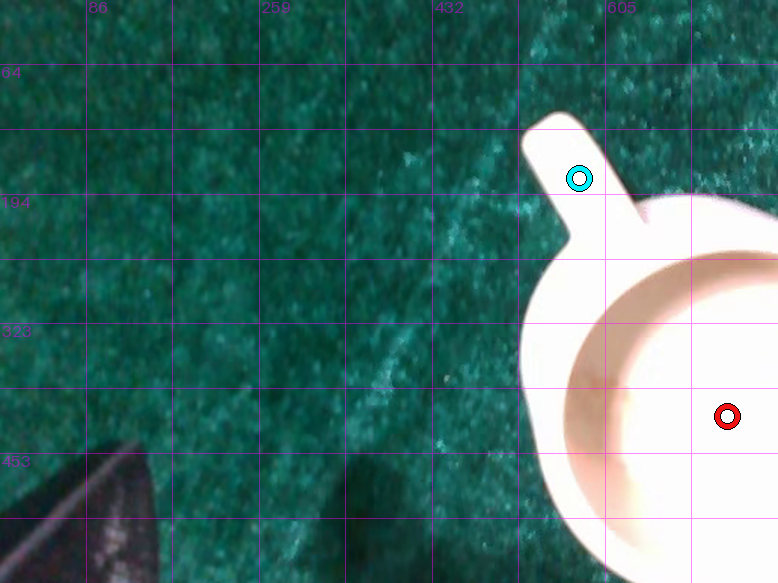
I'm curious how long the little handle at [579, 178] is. About 20mm, I think.
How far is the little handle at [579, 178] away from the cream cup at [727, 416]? My estimate is 56mm.
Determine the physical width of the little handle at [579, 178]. 11mm, roughly.
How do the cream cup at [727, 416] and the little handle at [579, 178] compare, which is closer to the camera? The closer one is the little handle.
